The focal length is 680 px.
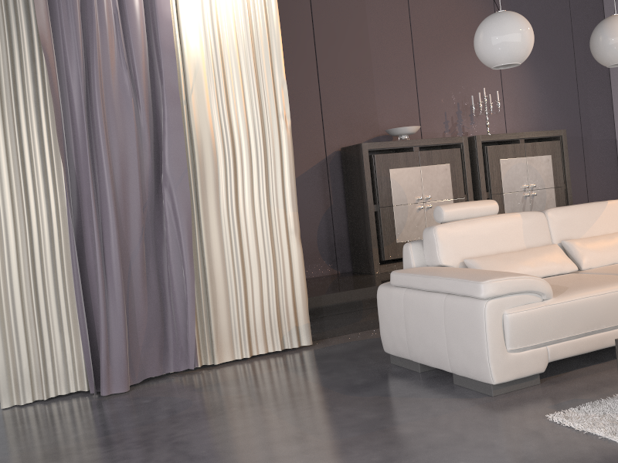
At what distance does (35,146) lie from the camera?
3.77 metres

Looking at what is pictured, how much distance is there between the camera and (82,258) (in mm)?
3781

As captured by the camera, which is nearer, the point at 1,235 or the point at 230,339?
the point at 1,235

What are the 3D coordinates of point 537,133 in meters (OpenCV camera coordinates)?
(2.11, -0.91, 6.35)

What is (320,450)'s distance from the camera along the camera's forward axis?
2.66 meters

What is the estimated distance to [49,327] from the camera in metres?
3.82

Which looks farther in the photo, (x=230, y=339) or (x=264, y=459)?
(x=230, y=339)

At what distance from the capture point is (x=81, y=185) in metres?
3.76

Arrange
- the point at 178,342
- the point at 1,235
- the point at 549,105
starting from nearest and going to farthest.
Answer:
the point at 1,235
the point at 178,342
the point at 549,105

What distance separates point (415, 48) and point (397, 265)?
206 centimetres

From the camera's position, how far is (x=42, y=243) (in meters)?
3.80

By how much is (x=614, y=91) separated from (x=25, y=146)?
605cm

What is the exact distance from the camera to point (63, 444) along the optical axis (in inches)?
119

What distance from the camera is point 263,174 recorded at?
4.34m

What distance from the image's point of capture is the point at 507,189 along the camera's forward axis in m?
6.17

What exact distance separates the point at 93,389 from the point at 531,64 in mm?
5232

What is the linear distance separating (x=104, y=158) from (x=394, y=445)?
2.20 meters

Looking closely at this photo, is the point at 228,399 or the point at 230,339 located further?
the point at 230,339

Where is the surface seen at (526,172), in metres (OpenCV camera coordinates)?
(1.98, -0.54, 6.27)

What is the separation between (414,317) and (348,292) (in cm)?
128

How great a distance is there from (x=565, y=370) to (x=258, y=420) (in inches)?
60.2

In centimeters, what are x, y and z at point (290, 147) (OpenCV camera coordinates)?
(-12, -55, 445)

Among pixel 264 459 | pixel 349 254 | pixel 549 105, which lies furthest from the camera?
pixel 549 105
